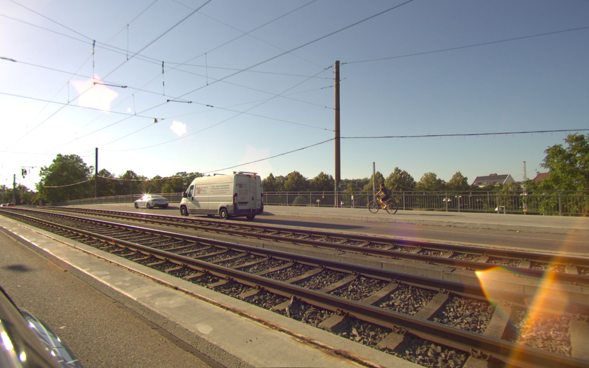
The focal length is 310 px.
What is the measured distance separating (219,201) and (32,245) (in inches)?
353

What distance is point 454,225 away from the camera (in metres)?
14.0

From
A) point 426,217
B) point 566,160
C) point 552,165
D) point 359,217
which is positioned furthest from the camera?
point 552,165

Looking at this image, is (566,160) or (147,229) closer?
(147,229)

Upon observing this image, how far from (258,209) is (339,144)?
11320 millimetres

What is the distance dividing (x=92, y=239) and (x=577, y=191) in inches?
965

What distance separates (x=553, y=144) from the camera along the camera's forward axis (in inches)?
759

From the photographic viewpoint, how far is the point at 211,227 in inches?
477

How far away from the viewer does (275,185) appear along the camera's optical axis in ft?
53.1

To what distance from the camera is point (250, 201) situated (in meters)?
14.8

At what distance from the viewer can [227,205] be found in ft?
52.0

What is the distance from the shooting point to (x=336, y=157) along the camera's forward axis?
79.1ft

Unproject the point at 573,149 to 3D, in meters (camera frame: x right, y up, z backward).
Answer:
(16.88, 1.95, -18.23)

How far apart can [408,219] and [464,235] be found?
468 centimetres

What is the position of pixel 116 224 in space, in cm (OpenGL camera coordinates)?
(-750, -173, -1325)

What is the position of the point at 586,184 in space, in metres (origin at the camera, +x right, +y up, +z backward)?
(16.41, -0.10, -16.97)

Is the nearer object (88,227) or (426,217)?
(88,227)

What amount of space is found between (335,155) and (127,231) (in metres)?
16.7

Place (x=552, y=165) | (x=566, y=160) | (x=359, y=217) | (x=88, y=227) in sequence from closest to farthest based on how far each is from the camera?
(x=88, y=227), (x=359, y=217), (x=566, y=160), (x=552, y=165)

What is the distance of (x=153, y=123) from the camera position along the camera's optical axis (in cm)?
2655

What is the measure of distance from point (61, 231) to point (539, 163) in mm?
27557

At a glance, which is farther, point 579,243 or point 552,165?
point 552,165

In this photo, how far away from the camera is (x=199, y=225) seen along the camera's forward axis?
12675mm
